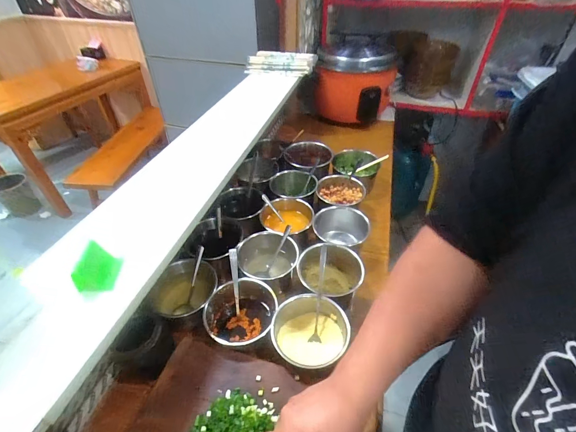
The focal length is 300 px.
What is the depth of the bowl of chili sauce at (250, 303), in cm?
57.8
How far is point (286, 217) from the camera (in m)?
0.735
